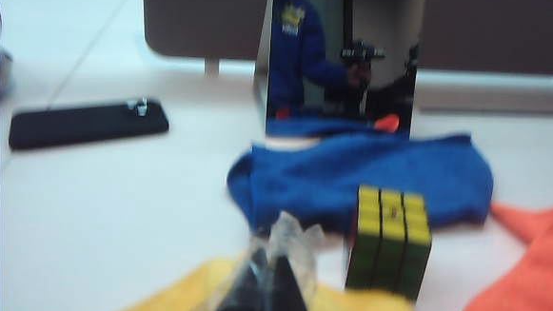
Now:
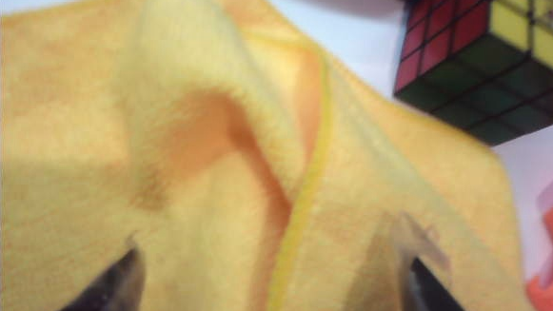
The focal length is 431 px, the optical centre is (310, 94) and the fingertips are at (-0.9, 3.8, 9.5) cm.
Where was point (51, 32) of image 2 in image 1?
[171, 297]
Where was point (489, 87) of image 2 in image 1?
[380, 260]
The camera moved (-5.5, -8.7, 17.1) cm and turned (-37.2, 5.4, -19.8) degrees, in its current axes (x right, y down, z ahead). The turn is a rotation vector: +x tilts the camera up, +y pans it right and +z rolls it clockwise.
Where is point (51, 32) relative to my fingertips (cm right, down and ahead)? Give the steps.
Match in image 1: (171, 297)
Lens distortion: small
Without the rotation = (171, 297) rotated by (37.2, -5.4, 19.8) degrees = (120, -56)
Shift in y = -56 − 32 = -88 px
Pixels from centre = -56 − 94 = -150 px
Depth = (focal length × move down − pixels from centre × move ahead) ÷ shift = (431 × (-8.7) − (-150) × 17.1) ÷ (-88) = (-3749.7 − (-2565)) ÷ (-88) = -1184.7 ÷ (-88) = 13.5 cm
Right of the camera = (x − centre x) × depth ÷ focal length = (51 − 310) × 13.5 ÷ 431 = -8.1 cm
Down from the camera = (y − centre y) × depth ÷ focal length = (32 − 94) × 13.5 ÷ 431 = -1.9 cm
From the fingertips = (right, down, depth) − fingertips = (-8.1, -1.9, 13.5) − (-0.9, 3.8, 9.5) = (-7.2, -5.7, 4.0) cm
Would closing now pinch that exact spot? no
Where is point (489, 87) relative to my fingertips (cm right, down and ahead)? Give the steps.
Match in image 1: (380, 260)
Lens distortion: small
Without the rotation = (380, 260) rotated by (37.2, -5.4, 19.8) degrees = (327, -19)
Shift in x = 327 − 489 = -162 px
Pixels from centre = 327 − 310 = 17 px
Depth = (focal length × move right − pixels from centre × move ahead) ÷ shift = (431 × (-5.5) − 17 × 17.1) ÷ (-162) = (-2370.5 − 290.7) ÷ (-162) = -2661.2 ÷ (-162) = 16.4 cm
Right of the camera = (x − centre x) × depth ÷ focal length = (489 − 310) × 16.4 ÷ 431 = 6.8 cm
Down from the camera = (y − centre y) × depth ÷ focal length = (87 − 94) × 16.4 ÷ 431 = -0.3 cm
From the fingertips = (right, down, depth) − fingertips = (6.8, -0.3, 16.4) − (-0.9, 3.8, 9.5) = (7.7, -4.1, 6.9) cm
Would closing now pinch that exact spot? no
